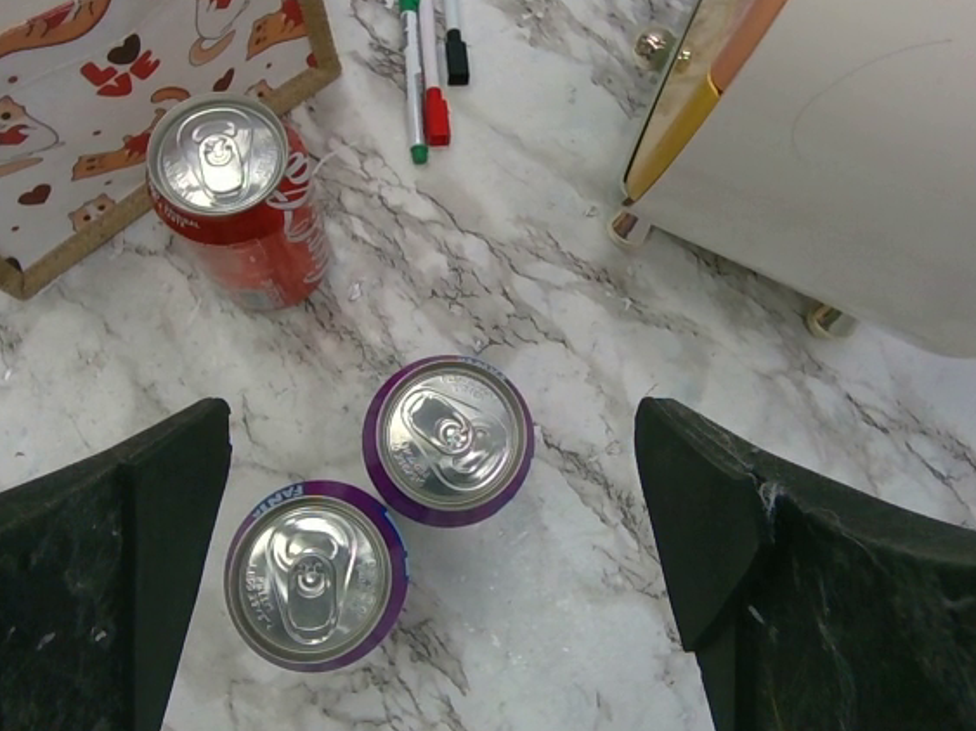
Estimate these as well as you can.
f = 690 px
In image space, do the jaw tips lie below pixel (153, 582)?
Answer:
No.
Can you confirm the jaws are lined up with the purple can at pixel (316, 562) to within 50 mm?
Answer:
No.
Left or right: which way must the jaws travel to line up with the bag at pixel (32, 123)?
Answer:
left
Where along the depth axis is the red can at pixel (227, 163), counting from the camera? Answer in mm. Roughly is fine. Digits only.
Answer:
265
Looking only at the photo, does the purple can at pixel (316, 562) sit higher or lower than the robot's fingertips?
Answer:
Lower.
